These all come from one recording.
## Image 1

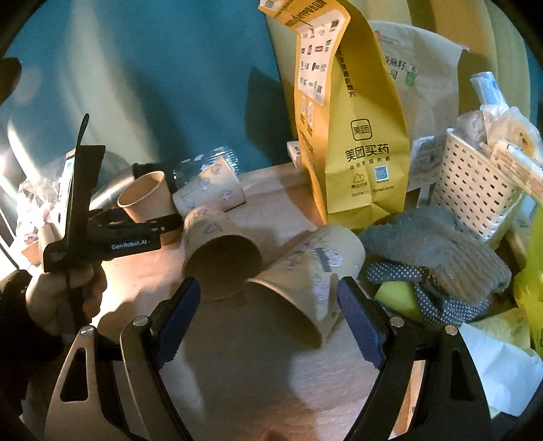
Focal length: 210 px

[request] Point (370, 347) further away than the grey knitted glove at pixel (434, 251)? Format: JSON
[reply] {"answer": false}
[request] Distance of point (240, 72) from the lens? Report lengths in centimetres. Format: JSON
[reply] {"answer_cm": 26.7}
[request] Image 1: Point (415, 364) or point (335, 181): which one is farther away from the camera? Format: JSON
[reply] {"answer": "point (335, 181)"}
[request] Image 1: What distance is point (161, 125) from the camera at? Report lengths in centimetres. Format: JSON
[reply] {"answer_cm": 28.2}
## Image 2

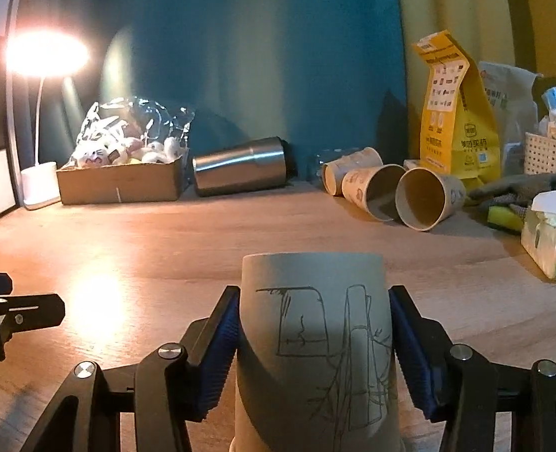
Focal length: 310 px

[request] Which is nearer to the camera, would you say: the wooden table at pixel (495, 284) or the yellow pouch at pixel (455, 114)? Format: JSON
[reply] {"answer": "wooden table"}
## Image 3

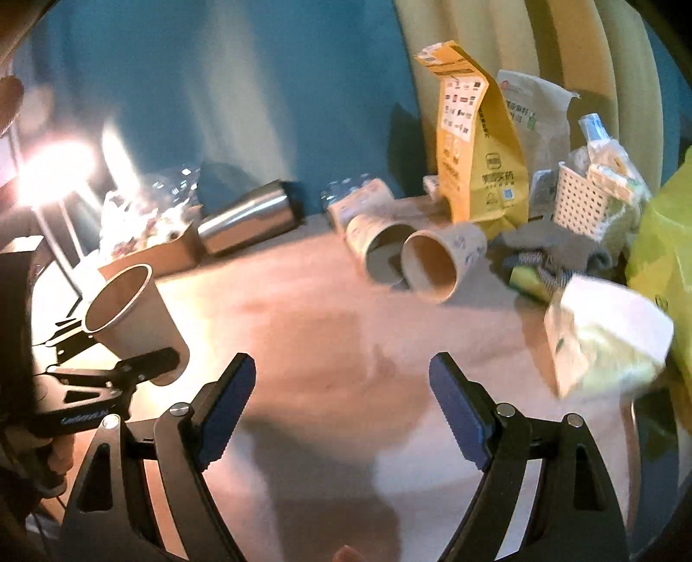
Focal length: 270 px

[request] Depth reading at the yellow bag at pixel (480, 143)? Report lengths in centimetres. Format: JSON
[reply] {"answer_cm": 24.6}
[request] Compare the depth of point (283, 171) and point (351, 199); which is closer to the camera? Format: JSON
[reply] {"answer": "point (351, 199)"}
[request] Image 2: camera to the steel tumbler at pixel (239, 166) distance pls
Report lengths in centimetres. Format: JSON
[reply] {"answer_cm": 49.9}
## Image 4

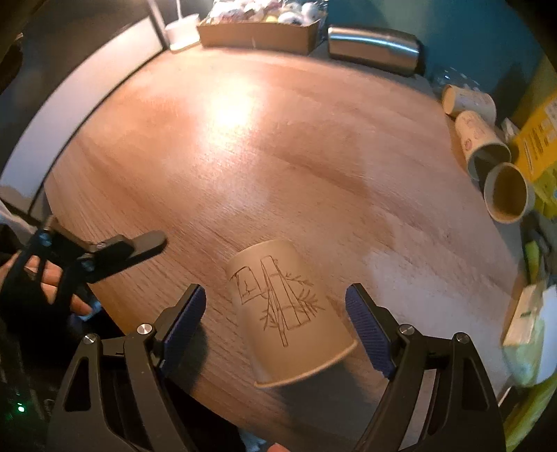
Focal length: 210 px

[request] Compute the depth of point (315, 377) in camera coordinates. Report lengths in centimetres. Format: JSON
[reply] {"answer_cm": 14.7}
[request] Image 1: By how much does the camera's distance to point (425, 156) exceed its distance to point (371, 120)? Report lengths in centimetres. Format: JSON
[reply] {"answer_cm": 4.1}
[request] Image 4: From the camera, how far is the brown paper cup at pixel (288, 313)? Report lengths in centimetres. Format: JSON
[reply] {"answer_cm": 11.0}
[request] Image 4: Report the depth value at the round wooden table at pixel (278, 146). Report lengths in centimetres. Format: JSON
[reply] {"answer_cm": 22.2}
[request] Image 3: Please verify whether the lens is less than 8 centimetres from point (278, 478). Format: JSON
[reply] {"answer": false}
